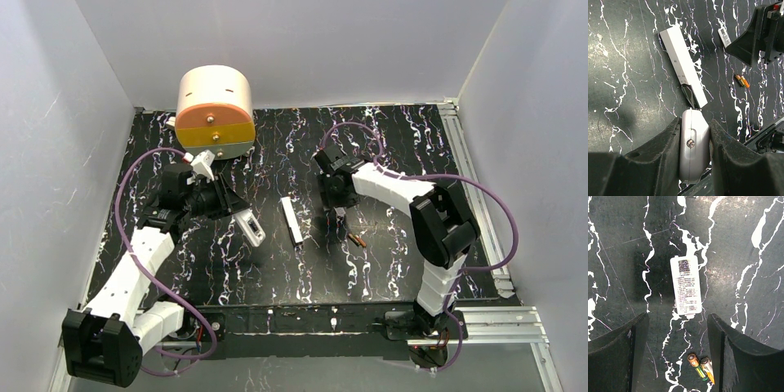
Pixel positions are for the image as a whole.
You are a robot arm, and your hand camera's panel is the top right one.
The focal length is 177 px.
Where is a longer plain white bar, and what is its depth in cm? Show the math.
Position in the image: (683, 67)
Edge pixels: (668, 28), (699, 106)
Size in the image = sqrt((699 - 668)^2 + (106 - 28)^2) = 84 px
Physical size ≈ 14.7 cm
Distance = focal length * physical size / size in the image = 177 * 14.7 / 84 = 31.0 cm
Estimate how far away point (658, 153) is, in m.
0.08
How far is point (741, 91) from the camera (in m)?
0.47
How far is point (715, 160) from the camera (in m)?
0.09
